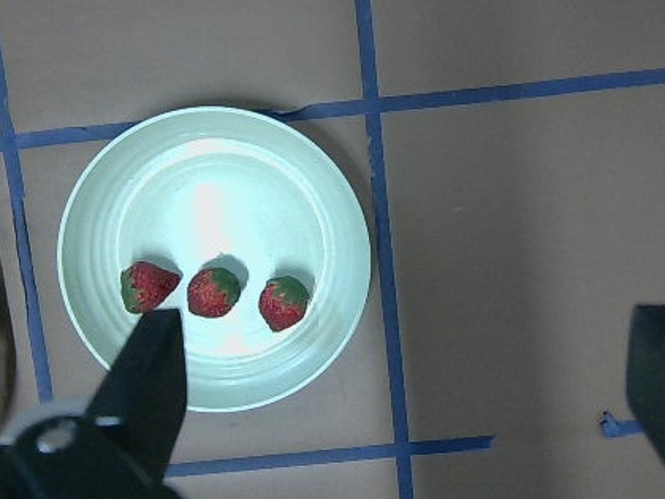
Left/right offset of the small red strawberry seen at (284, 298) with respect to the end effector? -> 2.3in to the left
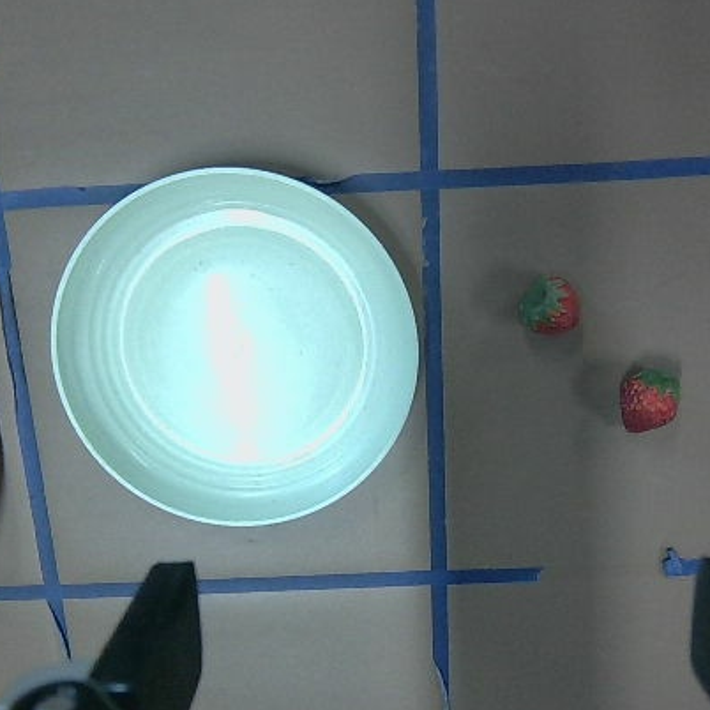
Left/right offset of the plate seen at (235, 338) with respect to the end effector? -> 4.0in to the left
